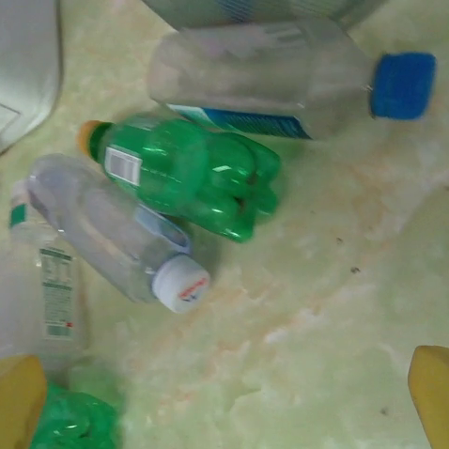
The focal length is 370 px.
### Should I advise someone starting from the pile green bottle near (189, 173) to search to the left in the image for the blue-cap bottle near (282, 79)?
no

### Rotate this picture by 180°. Which side is the pile green bottle near (189, 173) on relative to the white-cap bottle near (117, 236), right or left?
left

### From the camera's viewpoint, should the blue-cap bottle near (282, 79) be moved left or right to close the sideways gap to the white-cap bottle near (117, 236)?
left

